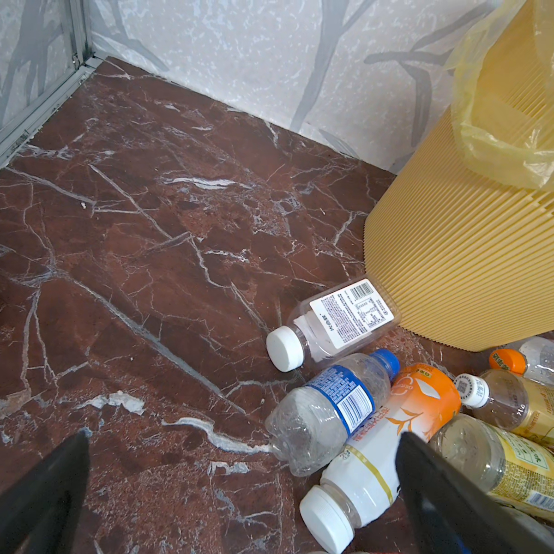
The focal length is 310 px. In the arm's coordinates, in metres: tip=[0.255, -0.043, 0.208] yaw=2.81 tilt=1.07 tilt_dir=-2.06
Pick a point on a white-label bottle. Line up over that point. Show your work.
White-label bottle: pixel (341, 319)
Going straight down, the gripper lands at: (168, 481)
Gap right in the picture ≈ 0.161 m
Gap up in the picture ≈ 0.138 m
Picture right, in the arm's axes = (cos(yaw), sin(yaw)) = (cos(2.81), sin(2.81)) = (-0.946, 0.326)
Picture up, in the arm's axes = (-sin(yaw), cos(yaw)) = (-0.326, -0.946)
Move = gap right × picture right + gap up × picture up = 0.161 × (-0.946, 0.326) + 0.138 × (-0.326, -0.946) = (-0.197, -0.078) m
New position = tip + move = (0.255, -0.043) + (-0.197, -0.078) = (0.058, -0.121) m
Length of the move = √((-0.197)² + (-0.078)²) = 0.212 m
Already lined up (within 0.02 m)? 0.212 ≥ 0.02, so no
